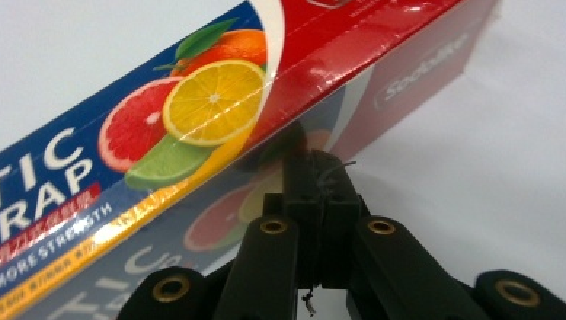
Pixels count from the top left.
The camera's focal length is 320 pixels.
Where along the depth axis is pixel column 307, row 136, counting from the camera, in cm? 9.1cm
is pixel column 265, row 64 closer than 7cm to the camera nope
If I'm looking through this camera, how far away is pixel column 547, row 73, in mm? 147mm
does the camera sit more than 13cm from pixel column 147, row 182 nope
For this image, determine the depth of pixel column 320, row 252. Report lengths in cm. 8.1cm
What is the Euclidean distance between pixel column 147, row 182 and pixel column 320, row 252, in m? 0.053m
